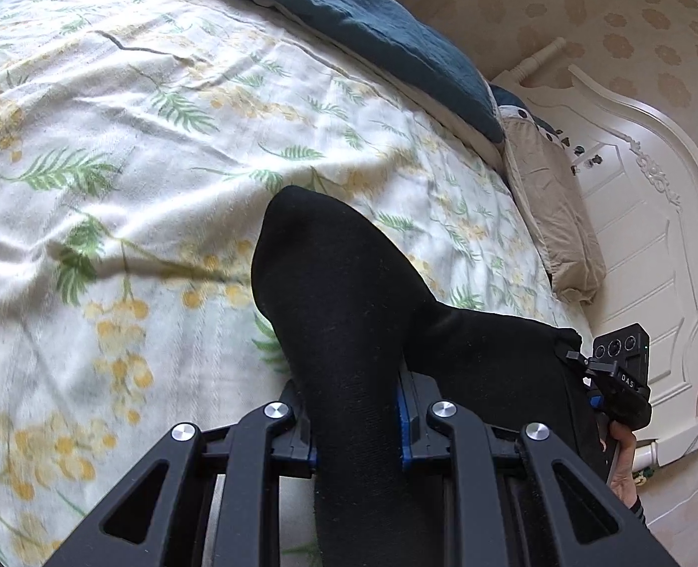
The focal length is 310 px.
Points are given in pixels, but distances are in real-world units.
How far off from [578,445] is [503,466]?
0.205m

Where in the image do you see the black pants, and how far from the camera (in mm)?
(342, 301), 89 mm

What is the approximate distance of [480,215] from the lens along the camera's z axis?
0.410 metres

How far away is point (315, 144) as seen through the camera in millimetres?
216

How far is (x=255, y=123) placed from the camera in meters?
0.182

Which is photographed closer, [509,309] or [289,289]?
[289,289]

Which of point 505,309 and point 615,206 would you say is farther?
point 615,206

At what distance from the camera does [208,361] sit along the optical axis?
10.3cm

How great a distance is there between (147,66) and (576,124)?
1188 millimetres

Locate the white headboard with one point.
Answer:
[660, 211]

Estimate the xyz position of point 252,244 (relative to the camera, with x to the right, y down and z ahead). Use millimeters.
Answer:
(-45, -18, 138)

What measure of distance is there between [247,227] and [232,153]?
0.176 feet

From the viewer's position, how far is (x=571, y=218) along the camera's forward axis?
521 mm

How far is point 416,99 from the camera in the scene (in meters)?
0.471

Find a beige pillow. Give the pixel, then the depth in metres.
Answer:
[551,216], 0.529 metres

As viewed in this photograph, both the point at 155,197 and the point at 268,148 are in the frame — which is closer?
the point at 155,197

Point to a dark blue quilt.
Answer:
[386,27]

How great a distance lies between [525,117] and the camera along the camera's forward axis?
1.985ft

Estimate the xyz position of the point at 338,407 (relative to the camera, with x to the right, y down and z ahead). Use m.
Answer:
(-0.003, 0.034, 0.080)

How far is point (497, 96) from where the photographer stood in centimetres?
62.2

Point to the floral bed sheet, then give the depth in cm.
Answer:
[112, 152], 10.2 cm
